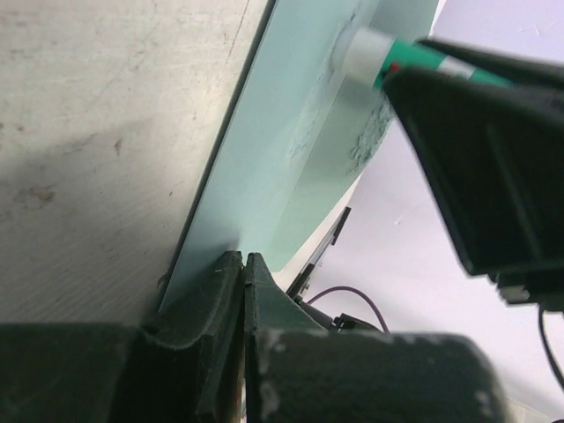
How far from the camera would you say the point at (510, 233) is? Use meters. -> 0.139 metres
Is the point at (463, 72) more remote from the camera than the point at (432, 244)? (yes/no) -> no
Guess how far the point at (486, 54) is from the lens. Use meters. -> 0.144 metres
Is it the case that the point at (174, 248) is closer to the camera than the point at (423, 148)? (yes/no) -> yes
